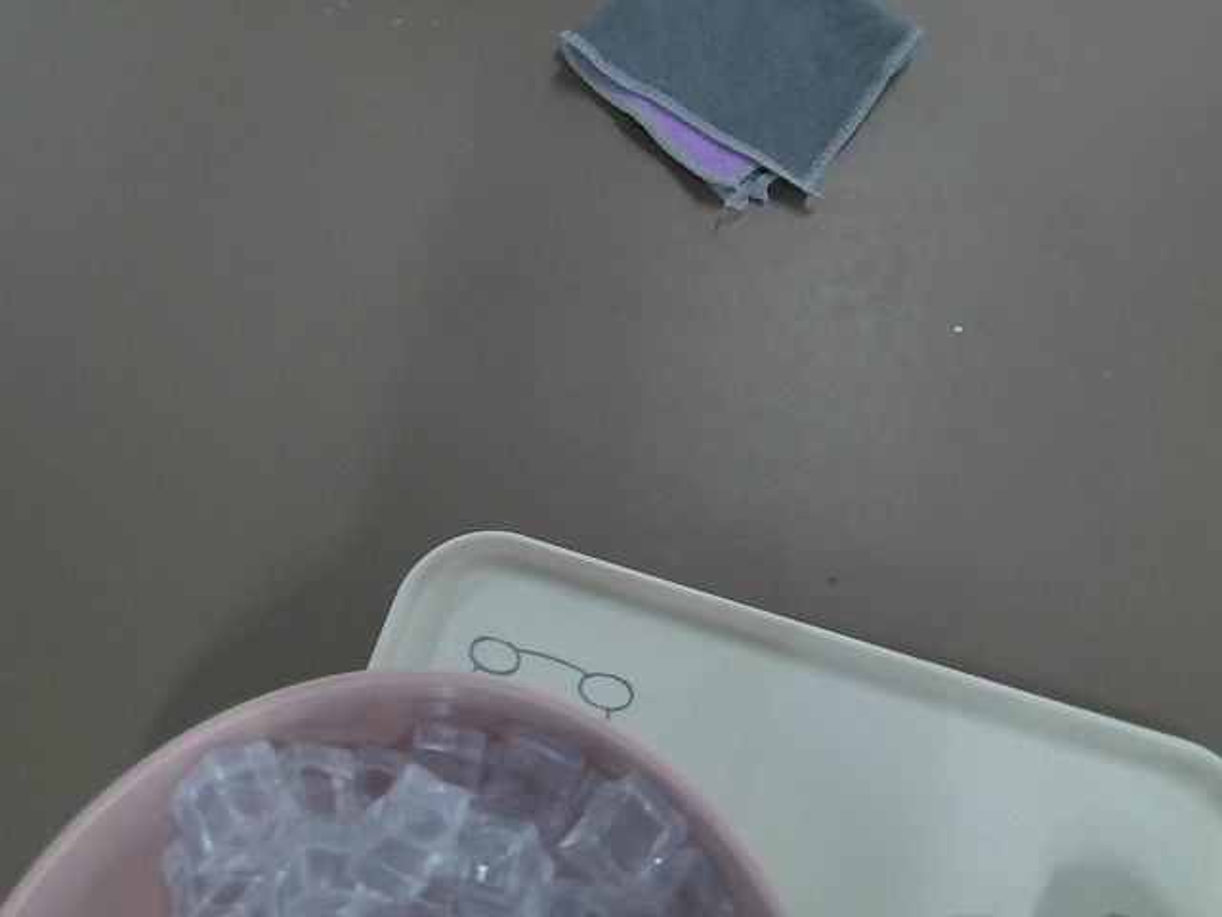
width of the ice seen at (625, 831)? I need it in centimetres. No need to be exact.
2 cm
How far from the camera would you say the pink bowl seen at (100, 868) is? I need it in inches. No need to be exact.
8 in
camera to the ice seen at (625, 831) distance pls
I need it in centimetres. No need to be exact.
22 cm
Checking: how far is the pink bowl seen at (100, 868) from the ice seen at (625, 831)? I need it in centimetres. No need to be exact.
13 cm
